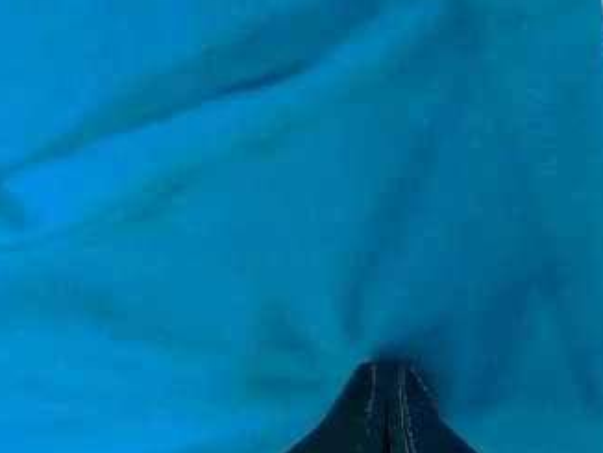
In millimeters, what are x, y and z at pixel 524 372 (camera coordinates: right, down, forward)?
(45, 29, 141)

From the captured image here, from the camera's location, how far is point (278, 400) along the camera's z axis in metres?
0.155

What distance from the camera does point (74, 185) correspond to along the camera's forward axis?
0.498 feet

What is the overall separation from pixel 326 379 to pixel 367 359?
0.010 metres

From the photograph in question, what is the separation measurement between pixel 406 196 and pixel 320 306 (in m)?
0.028

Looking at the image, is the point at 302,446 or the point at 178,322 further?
the point at 178,322

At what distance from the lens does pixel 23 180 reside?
6.17 inches

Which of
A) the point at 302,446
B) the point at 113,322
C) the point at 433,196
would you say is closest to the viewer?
the point at 302,446

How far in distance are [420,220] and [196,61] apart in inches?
2.02

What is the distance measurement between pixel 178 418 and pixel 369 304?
52 mm

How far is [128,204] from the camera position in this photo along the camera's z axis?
14.9 centimetres

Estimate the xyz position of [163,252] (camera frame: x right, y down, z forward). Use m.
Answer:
(-0.027, 0.006, 0.152)

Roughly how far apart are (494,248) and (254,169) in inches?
1.90

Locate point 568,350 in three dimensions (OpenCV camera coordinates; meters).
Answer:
(0.053, 0.024, 0.137)

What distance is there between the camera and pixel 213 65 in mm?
142

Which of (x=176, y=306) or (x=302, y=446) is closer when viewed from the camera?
(x=302, y=446)

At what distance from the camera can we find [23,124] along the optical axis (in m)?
0.155

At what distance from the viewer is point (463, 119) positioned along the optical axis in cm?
13.1

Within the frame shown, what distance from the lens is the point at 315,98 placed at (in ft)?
0.444

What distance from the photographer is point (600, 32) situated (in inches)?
4.78

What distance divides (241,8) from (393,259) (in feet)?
0.177

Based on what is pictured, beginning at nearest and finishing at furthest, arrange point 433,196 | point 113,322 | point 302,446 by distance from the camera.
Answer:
point 302,446, point 433,196, point 113,322

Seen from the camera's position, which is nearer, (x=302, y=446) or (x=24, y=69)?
(x=302, y=446)
